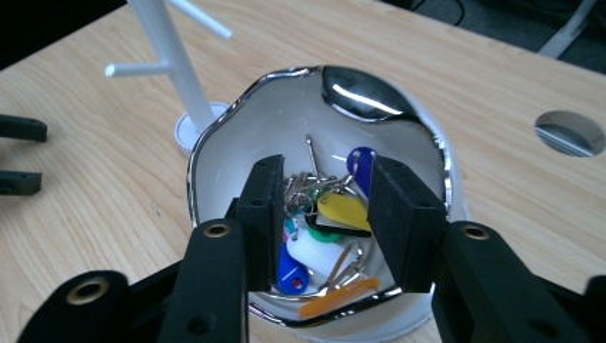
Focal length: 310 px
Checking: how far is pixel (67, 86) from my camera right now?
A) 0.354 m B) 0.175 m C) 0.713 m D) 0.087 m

A)

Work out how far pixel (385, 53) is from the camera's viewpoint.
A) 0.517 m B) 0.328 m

B)

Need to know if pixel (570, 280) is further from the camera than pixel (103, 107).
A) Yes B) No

B)

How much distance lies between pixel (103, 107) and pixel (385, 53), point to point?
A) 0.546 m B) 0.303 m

B)

